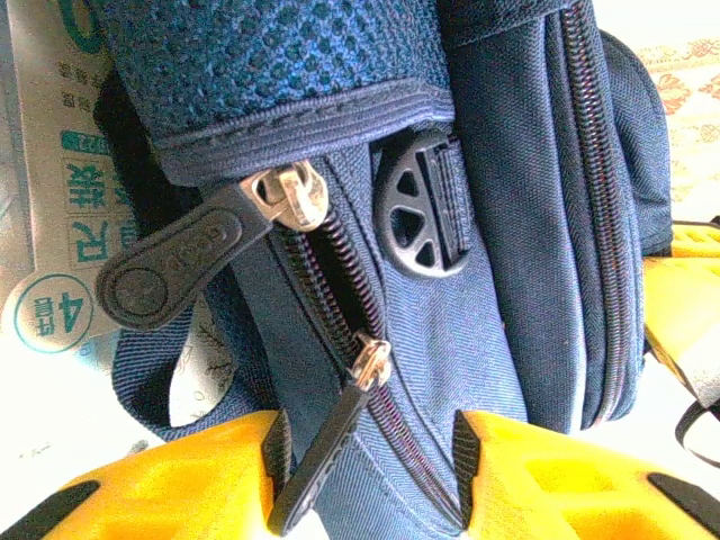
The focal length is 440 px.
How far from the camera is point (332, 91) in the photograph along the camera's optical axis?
84 mm

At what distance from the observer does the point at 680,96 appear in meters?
0.690

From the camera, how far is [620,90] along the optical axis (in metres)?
0.129

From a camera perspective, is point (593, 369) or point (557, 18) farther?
point (593, 369)

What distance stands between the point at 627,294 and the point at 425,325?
72 mm

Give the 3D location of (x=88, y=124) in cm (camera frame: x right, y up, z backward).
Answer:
(-7.3, 3.9, -11.5)

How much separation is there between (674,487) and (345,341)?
2.41 inches

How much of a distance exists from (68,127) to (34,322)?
0.049m

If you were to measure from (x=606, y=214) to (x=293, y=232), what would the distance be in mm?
95

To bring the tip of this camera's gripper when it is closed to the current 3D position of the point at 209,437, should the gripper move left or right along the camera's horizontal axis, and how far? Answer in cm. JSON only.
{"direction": "left", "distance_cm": 2.9}

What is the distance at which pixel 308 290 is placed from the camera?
9.1 centimetres

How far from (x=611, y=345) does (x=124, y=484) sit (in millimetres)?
145

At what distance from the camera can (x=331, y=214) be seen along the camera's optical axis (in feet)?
0.283

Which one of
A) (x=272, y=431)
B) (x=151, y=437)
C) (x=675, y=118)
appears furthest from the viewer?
(x=675, y=118)

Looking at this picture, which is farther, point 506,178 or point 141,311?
point 506,178

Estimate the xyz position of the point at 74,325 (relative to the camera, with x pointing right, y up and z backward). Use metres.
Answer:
(-0.077, -0.015, -0.116)

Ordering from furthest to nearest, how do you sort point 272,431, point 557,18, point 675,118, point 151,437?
point 675,118
point 151,437
point 557,18
point 272,431

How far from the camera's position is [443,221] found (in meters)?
0.113

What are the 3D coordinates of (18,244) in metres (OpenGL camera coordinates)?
(-0.079, 0.006, -0.100)

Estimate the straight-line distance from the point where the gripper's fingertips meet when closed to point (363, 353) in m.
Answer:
0.016

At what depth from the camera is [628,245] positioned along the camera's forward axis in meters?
0.133

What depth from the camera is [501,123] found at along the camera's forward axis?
119 millimetres

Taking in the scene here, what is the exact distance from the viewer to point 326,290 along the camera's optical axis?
9.2 centimetres

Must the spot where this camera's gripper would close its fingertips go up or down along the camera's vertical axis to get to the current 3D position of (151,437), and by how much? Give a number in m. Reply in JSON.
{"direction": "down", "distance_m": 0.022}

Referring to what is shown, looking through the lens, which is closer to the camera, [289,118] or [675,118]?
[289,118]

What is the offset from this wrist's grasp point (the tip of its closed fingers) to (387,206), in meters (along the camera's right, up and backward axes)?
(0.003, 0.049, -0.003)

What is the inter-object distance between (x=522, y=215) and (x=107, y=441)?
0.141 metres
